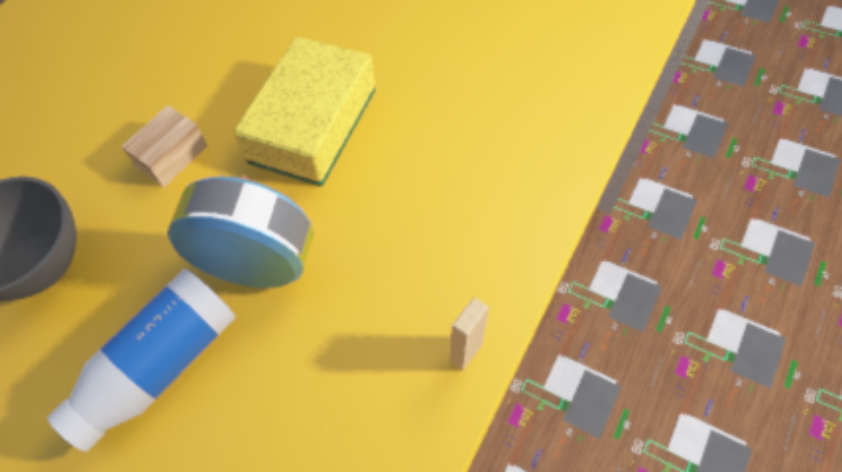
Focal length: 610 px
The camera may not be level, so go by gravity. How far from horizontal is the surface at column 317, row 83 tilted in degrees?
Around 0 degrees.
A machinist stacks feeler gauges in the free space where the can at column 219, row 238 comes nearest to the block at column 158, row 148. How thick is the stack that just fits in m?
Around 0.065m.
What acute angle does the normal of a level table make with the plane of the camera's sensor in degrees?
Around 60 degrees.
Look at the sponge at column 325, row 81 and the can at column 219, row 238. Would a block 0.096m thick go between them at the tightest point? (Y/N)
N.
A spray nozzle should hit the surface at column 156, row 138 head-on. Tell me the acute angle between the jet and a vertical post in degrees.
Around 0 degrees.
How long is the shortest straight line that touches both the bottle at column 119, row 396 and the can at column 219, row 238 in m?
Around 0.006m.
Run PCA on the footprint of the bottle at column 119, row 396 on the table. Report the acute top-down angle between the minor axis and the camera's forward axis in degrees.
Around 52 degrees.
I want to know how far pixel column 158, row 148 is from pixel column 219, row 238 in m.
Around 0.133m.
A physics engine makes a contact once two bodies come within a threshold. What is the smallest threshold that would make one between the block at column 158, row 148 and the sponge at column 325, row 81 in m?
Around 0.038m.
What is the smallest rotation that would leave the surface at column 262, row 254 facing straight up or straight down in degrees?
Around 90 degrees.
